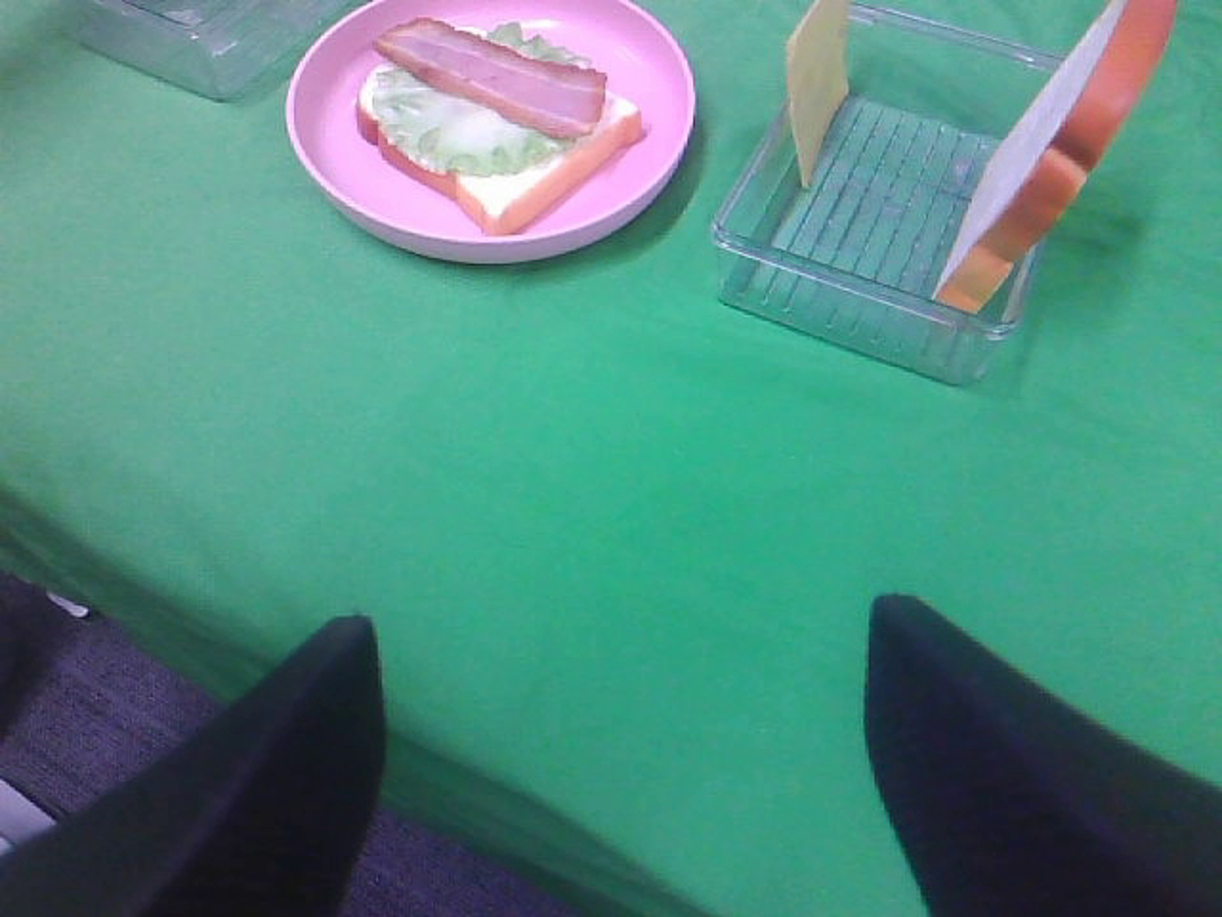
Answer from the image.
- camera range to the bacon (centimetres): 48.1
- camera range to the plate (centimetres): 53.2
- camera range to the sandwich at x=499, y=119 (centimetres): 48.0
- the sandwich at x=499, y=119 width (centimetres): 13.5
